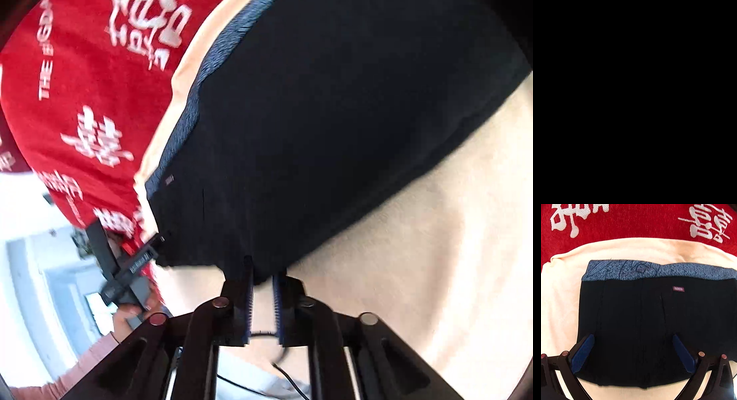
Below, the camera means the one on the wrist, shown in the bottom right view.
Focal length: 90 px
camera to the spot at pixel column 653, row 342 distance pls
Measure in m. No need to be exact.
About 0.13 metres.

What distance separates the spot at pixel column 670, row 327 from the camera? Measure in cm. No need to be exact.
Around 13 centimetres.

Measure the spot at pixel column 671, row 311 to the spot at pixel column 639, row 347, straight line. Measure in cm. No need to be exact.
Around 7 centimetres, point to point.

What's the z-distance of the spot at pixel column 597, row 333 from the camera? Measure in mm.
The depth is 129 millimetres.

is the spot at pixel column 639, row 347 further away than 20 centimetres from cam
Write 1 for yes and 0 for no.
0

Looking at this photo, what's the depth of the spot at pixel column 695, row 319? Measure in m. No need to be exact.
About 0.14 metres from the camera.

